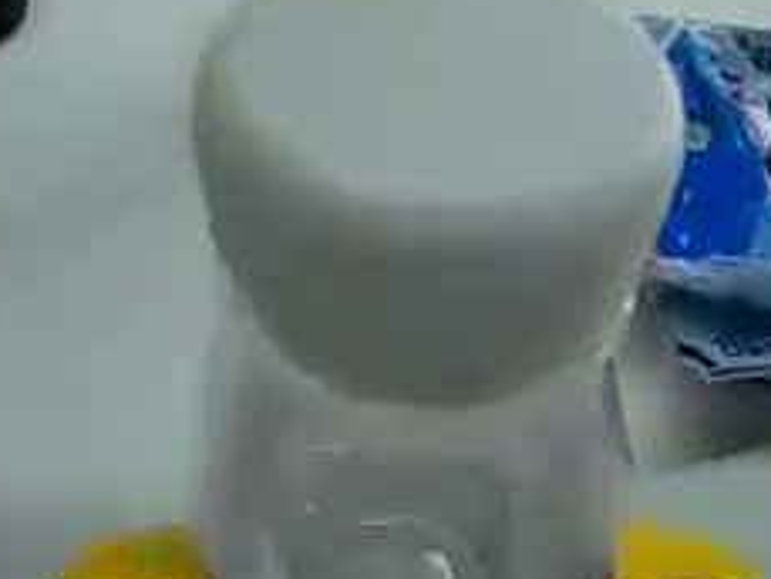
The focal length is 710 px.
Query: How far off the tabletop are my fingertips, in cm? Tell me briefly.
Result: The fingertips are 7.6 cm off the tabletop.
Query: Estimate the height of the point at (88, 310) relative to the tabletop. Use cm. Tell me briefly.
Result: The point at (88, 310) is 0.0 cm above the tabletop.
